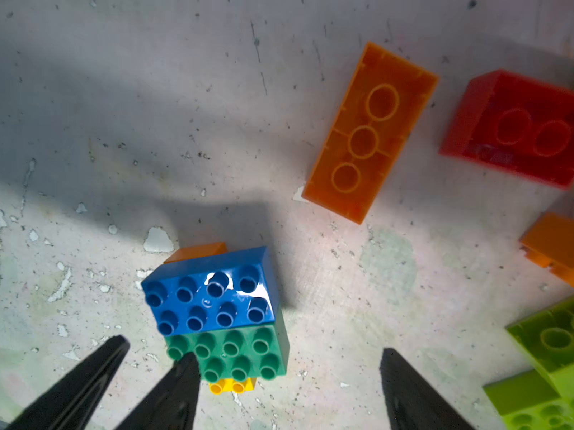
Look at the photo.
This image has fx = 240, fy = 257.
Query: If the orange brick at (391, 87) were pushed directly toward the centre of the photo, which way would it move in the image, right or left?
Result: left
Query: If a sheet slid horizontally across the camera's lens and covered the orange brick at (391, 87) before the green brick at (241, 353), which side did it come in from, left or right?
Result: right
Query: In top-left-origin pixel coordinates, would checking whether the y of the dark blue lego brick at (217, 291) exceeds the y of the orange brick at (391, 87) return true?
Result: yes
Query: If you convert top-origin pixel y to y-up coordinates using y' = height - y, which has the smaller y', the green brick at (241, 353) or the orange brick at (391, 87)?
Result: the green brick
